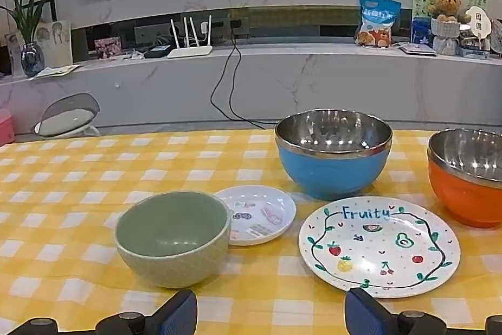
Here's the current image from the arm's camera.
Input: Depth of the green ceramic bowl at pixel (173, 239) from the viewer? Measure in centimetres. Round it.
Output: That's 35 cm.
Input: What's the actual width across the blue steel bowl at pixel (332, 153)? Measure in centimetres. Round it.
Output: About 11 cm.
Input: Measure the patterned plate at pixel (383, 246) to the shiny metal bowl at pixel (483, 158), straight line. Measure in centimetres. Round it.
Output: Approximately 16 cm.
